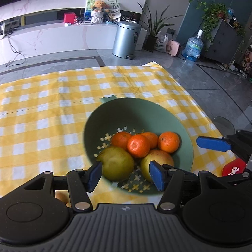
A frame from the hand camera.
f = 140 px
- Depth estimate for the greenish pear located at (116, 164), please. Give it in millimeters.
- ~225 mm
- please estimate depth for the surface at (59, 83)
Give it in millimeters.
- ~401 mm
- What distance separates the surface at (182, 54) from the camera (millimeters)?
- ~2166 mm
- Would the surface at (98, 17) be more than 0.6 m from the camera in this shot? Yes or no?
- Yes
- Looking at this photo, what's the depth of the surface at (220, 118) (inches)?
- ~27.0 in
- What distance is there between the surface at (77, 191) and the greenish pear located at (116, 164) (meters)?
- ~0.155 m
